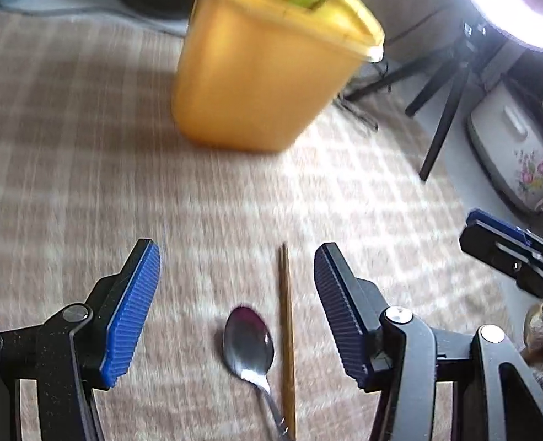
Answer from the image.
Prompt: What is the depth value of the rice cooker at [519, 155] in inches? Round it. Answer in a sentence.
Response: The estimated depth of the rice cooker at [519, 155] from the camera is 18 inches.

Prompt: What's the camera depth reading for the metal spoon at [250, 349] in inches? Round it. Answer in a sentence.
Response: The metal spoon at [250, 349] lies at roughly 8 inches from the camera.

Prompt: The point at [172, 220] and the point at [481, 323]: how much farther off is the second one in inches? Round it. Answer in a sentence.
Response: The range offset of the point at [481, 323] beyond the point at [172, 220] is 4 inches.

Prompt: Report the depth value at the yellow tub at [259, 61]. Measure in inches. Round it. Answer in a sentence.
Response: In this image, the depth of the yellow tub at [259, 61] is roughly 8 inches.

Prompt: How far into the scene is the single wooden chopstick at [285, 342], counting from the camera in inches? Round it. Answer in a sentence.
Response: The camera sees the single wooden chopstick at [285, 342] at a depth of 9 inches.

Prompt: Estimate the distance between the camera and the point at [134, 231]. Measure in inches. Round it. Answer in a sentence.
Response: The distance between the lens and the point at [134, 231] is 8 inches.

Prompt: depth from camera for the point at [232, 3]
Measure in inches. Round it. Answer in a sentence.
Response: The distance from the camera to the point at [232, 3] is 6 inches.

